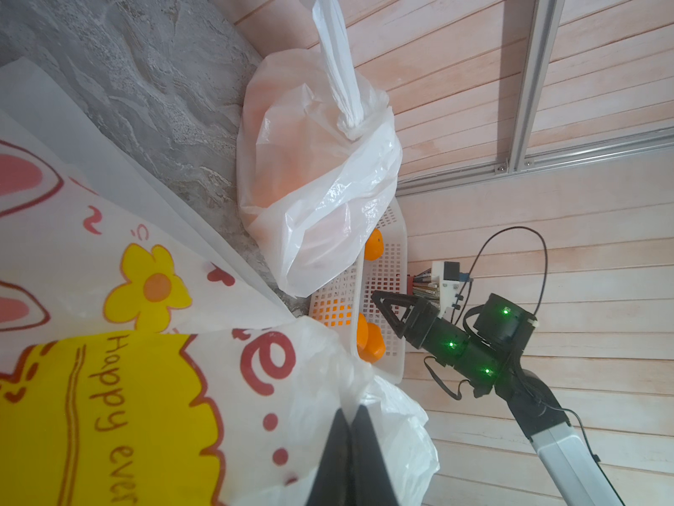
Input: How far back from the lens is the spot at pixel (209, 205)? Roughly is fine. Reply in plain English.
Output: It's 32 cm away.
Input: For the spot at pixel (595, 431) and the spot at pixel (599, 24), how much farther from the camera is the first? Roughly is fine. Reply in plain English.
Output: My estimate is 17 cm.
Input: Distance of the spot at pixel (466, 468) from the lens? Roughly is fine. Reply in plain English.
Output: 66 cm, roughly.
